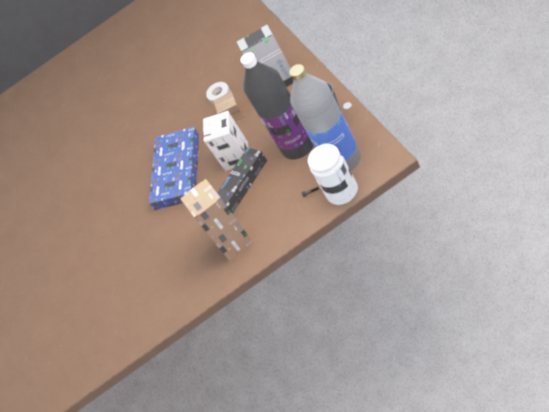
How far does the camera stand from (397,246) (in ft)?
9.78

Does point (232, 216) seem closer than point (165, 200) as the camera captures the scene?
Yes

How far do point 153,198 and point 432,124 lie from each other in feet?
4.67

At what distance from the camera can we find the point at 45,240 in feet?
7.39

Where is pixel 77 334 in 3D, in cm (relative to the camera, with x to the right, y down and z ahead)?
(-46.1, 30.0, 203.2)

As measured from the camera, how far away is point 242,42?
2123 mm

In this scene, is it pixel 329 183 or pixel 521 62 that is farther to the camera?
pixel 521 62

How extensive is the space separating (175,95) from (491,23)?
1.57 meters

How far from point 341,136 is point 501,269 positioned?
1.10 meters

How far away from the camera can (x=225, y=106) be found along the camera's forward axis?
7.219 feet

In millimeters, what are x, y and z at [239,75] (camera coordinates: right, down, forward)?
(-93, -348, 2327)

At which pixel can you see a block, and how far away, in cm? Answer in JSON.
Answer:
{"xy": [229, 106], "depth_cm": 219.6}

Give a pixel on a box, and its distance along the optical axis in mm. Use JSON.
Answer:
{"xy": [173, 167], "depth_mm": 2178}

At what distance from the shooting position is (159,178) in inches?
85.66

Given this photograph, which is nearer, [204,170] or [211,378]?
[204,170]

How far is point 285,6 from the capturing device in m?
3.93

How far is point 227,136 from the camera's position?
2.05 metres

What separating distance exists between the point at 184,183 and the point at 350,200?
17.26 inches

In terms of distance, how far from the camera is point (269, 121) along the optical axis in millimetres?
1975
